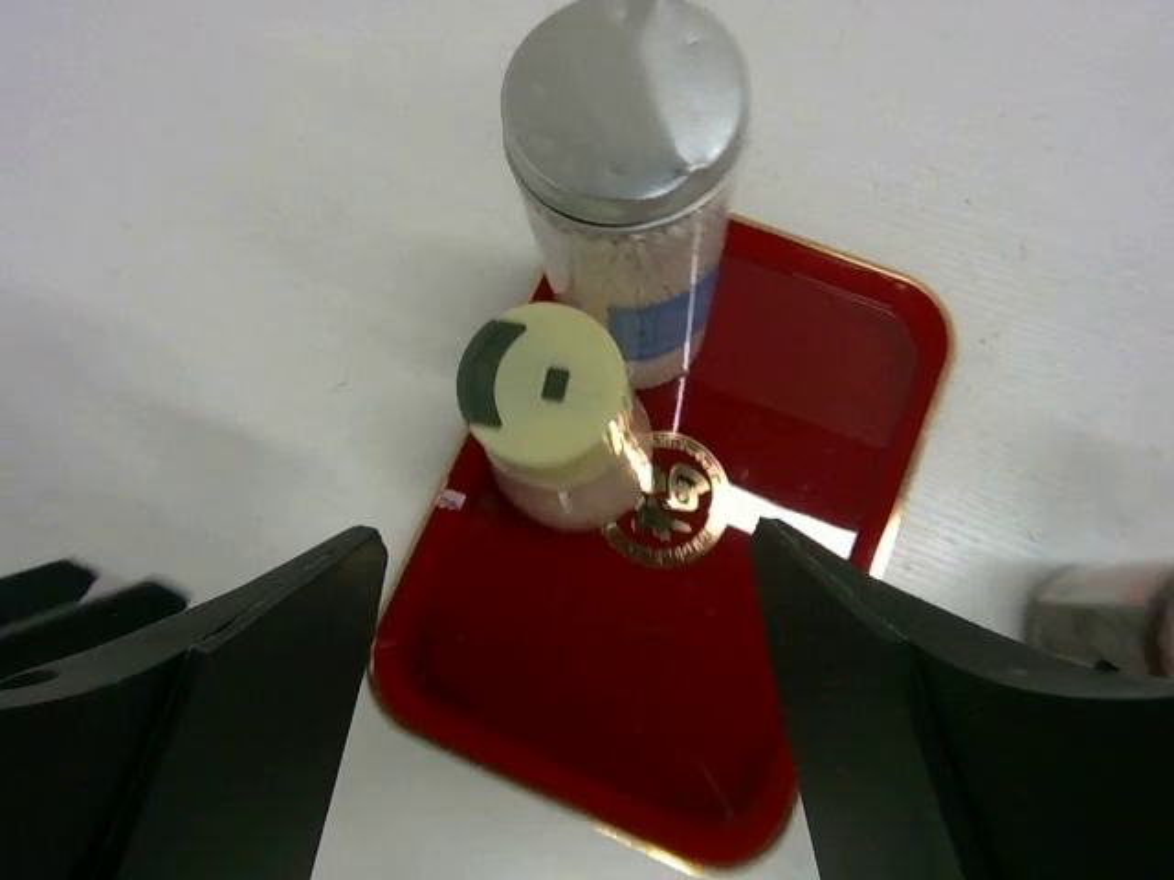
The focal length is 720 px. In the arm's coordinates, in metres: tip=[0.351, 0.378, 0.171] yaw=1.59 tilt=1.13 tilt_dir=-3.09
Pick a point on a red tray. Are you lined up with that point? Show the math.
Red tray: at (606, 734)
Spot straight below the gripper: (606, 587)
Offset right in the picture ≈ -0.001 m
Offset up in the picture ≈ -0.056 m
Picture right, in the arm's axes = (cos(yaw), sin(yaw)) = (cos(1.59), sin(1.59)) = (-0.019, 1.000)
Picture up, in the arm's axes = (-sin(yaw), cos(yaw)) = (-1.000, -0.019)
Move = offset right * picture right + offset up * picture up = -0.001 * (-0.019, 1.000) + (-0.056) * (-1.000, -0.019) = (0.056, 0.000) m
New position = tip + move = (0.351, 0.378) + (0.056, 0.000) = (0.407, 0.378) m
Length of the move = sqrt(0.056^2 + 0.000^2) = 0.056 m
Lined up (within 0.02 m)? 0.056 >= 0.02, so no
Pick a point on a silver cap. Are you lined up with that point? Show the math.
Silver cap: at (628, 110)
Spot straight below the gripper: (606, 587)
Offset right in the picture ≈ 0.016 m
Offset up in the picture ≈ 0.095 m
Picture right, in the arm's axes = (cos(yaw), sin(yaw)) = (cos(1.59), sin(1.59)) = (-0.019, 1.000)
Picture up, in the arm's axes = (-sin(yaw), cos(yaw)) = (-1.000, -0.019)
Move = offset right * picture right + offset up * picture up = 0.016 * (-0.019, 1.000) + 0.095 * (-1.000, -0.019) = (-0.095, 0.014) m
New position = tip + move = (0.351, 0.378) + (-0.095, 0.014) = (0.256, 0.392) m
Length of the move = sqrt((-0.095)^2 + 0.014^2) = 0.096 m
Lined up (within 0.02 m)? 0.096 >= 0.02, so no
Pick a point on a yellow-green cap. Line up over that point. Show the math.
Yellow-green cap: at (543, 385)
Spot straight below the gripper: (606, 587)
Offset right in the picture ≈ -0.009 m
Offset up in the picture ≈ 0.046 m
Picture right, in the arm's axes = (cos(yaw), sin(yaw)) = (cos(1.59), sin(1.59)) = (-0.019, 1.000)
Picture up, in the arm's axes = (-sin(yaw), cos(yaw)) = (-1.000, -0.019)
Move = offset right * picture right + offset up * picture up = -0.009 * (-0.019, 1.000) + 0.046 * (-1.000, -0.019) = (-0.046, -0.010) m
New position = tip + move = (0.351, 0.378) + (-0.046, -0.010) = (0.305, 0.368) m
Length of the move = sqrt((-0.046)^2 + (-0.010)^2) = 0.047 m
Lined up before moving (within 0.02 m)? 0.047 >= 0.02, so no
